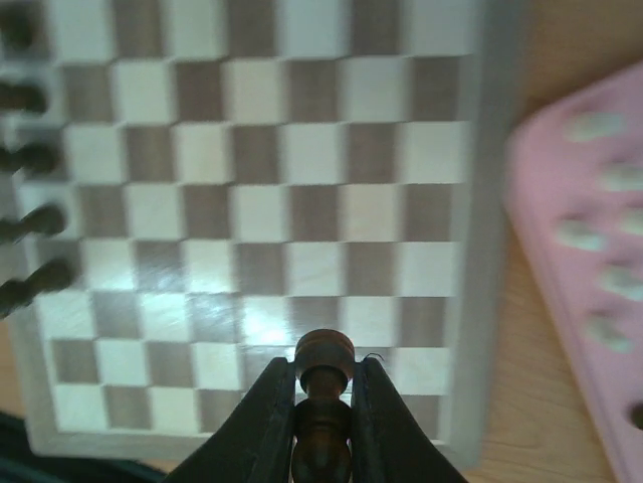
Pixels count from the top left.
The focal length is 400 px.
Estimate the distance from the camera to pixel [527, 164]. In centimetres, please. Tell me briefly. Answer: 20.4 centimeters, roughly.
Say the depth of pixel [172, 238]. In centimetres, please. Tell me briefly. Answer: Approximately 21.4 centimeters.
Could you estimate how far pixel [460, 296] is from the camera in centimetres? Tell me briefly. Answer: 21.5 centimeters, roughly.
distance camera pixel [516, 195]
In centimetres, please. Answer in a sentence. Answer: I'd say 20.5 centimeters.
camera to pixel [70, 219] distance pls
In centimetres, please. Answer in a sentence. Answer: The camera is 21.6 centimeters from pixel [70, 219].
